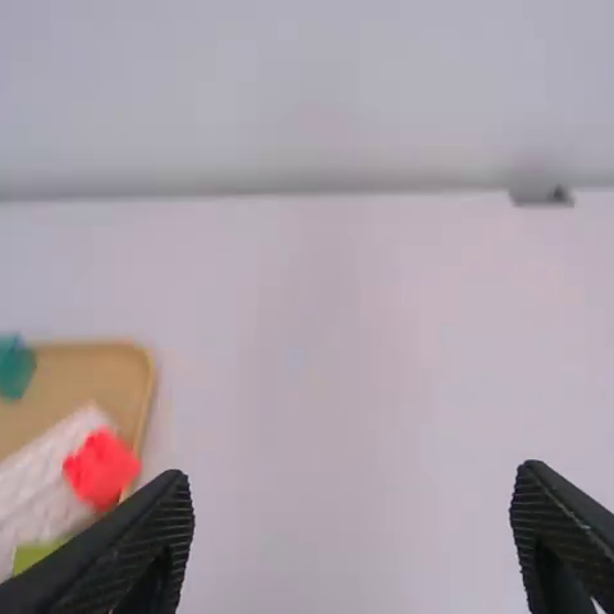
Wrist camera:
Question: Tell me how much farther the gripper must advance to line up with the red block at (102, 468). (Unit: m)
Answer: roughly 0.142 m

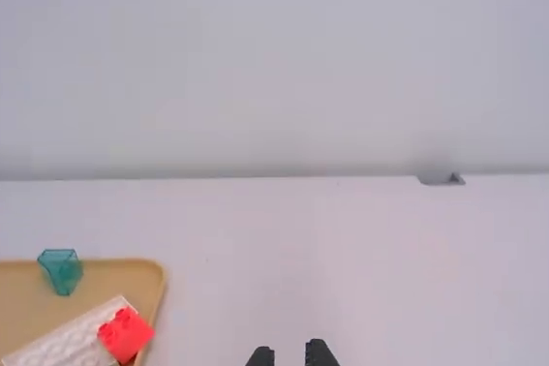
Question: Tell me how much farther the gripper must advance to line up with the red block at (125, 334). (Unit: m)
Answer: roughly 0.154 m

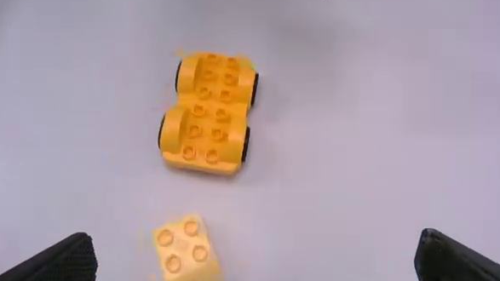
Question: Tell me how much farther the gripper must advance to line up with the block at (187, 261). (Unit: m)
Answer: roughly 0.071 m

